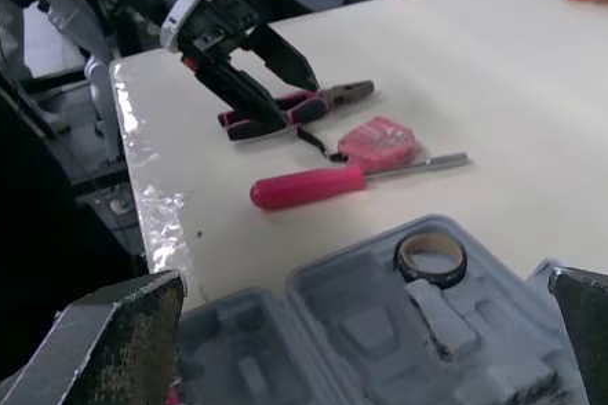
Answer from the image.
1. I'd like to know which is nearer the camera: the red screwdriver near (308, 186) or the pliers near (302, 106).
The red screwdriver
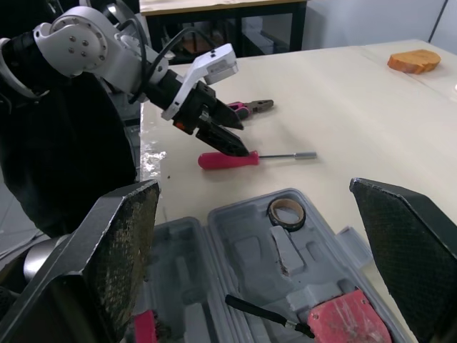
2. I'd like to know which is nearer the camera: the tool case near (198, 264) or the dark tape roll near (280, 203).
The tool case
